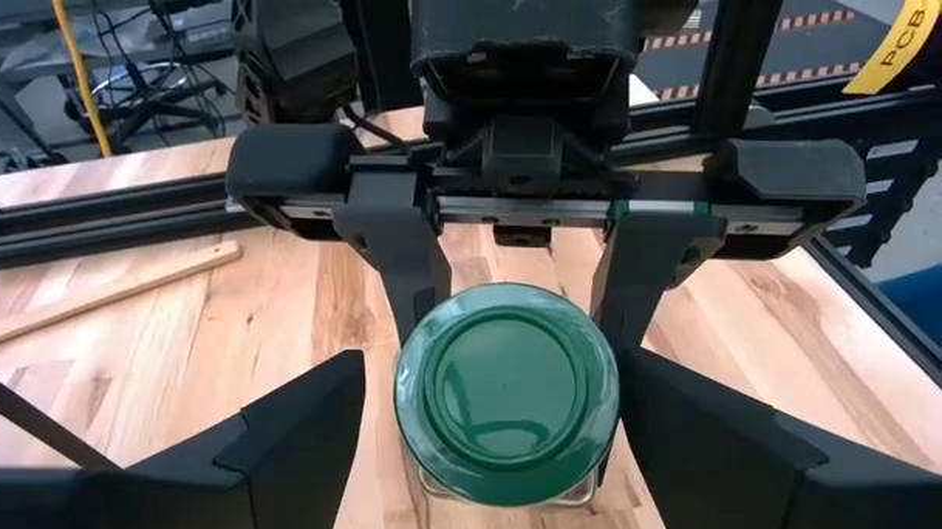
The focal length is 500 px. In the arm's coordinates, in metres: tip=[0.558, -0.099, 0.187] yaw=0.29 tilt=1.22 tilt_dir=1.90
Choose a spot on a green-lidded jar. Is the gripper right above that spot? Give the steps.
Green-lidded jar: pixel (506, 373)
Where the gripper would land: (497, 371)
Error right in the image ≈ 0.002 m
Error up in the image ≈ -0.008 m
Image right, in the arm's axes = (cos(yaw), sin(yaw)) = (cos(0.29), sin(0.29)) = (0.958, 0.286)
Image up, in the arm's axes = (-sin(yaw), cos(yaw)) = (-0.286, 0.958)
Move = error right × image right + error up × image up = 0.002 × (0.958, 0.286) + (-0.008) × (-0.286, 0.958) = (0.004, -0.007) m
Target = tip + move = (0.558, -0.099) + (0.004, -0.007) = (0.562, -0.106) m
Distance to move = √(0.004² + (-0.007)²) = 0.008 m
Lined up (within 0.02 m)? 0.008 < 0.02, so yes
